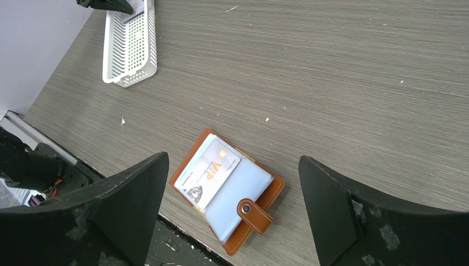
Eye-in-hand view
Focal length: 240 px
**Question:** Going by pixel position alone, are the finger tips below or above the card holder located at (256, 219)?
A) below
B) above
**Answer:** B

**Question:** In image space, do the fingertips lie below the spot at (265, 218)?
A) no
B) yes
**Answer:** A

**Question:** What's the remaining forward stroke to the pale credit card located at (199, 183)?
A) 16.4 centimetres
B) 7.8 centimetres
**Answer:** B

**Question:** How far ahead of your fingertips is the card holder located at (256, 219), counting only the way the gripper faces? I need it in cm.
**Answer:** 0.9 centimetres

